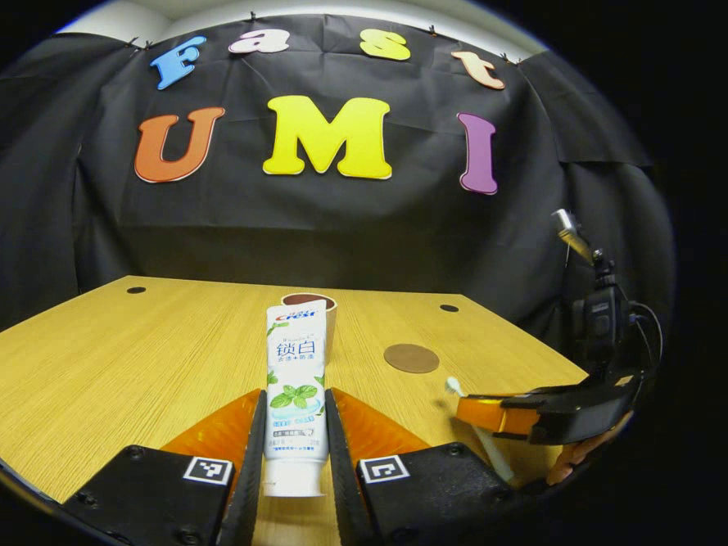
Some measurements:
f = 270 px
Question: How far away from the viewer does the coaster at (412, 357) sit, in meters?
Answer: 0.389 meters

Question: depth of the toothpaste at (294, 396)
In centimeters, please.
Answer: 11.0 centimeters

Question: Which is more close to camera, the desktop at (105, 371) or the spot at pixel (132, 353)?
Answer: The desktop at (105, 371)

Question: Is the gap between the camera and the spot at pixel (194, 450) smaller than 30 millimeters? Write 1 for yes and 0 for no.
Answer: 0

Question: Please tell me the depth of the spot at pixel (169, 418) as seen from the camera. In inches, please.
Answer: 6.6 inches

